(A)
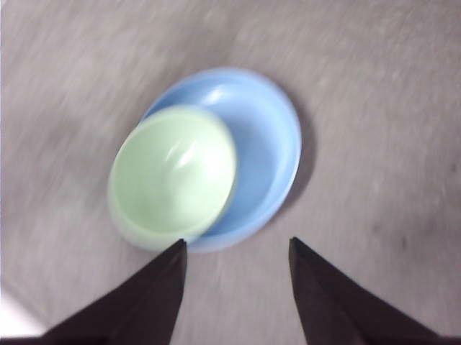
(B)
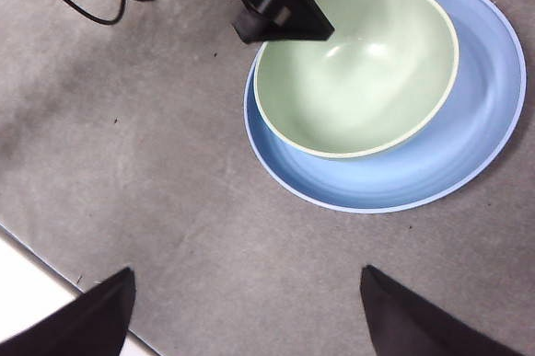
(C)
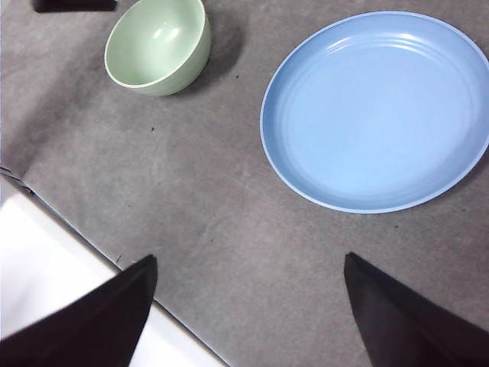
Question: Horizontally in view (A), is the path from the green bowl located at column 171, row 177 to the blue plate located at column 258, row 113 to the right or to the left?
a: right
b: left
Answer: a: right

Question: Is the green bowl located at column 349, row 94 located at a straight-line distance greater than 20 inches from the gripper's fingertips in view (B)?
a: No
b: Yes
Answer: a: No

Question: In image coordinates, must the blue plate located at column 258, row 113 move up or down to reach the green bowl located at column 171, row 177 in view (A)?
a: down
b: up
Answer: a: down

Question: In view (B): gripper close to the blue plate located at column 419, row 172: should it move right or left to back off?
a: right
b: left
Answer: b: left

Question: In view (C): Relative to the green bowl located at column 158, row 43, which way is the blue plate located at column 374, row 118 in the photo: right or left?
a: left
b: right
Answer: b: right

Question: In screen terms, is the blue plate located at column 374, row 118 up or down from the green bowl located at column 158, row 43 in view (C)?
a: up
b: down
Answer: b: down

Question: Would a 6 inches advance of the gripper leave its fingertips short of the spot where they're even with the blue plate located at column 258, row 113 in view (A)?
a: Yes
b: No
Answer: a: Yes

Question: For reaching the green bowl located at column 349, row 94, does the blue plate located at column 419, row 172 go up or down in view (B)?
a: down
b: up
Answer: b: up

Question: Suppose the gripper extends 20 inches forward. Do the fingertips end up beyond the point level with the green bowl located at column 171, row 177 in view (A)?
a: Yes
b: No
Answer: a: Yes

